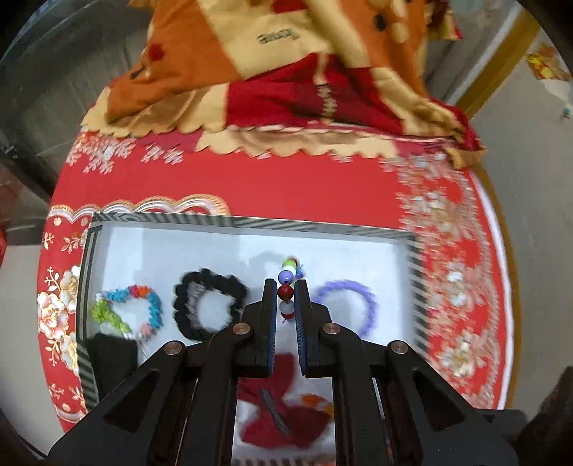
farther target (the point at (423,96), the point at (222,178)):
the point at (423,96)
farther object (the point at (359,178) | the point at (157,245)):
the point at (359,178)
depth to the point at (191,186):
22 centimetres
closest to lens, the point at (296,163) or the point at (158,286):
the point at (158,286)
straight-line distance the point at (296,163) to the point at (222,178):
9 centimetres
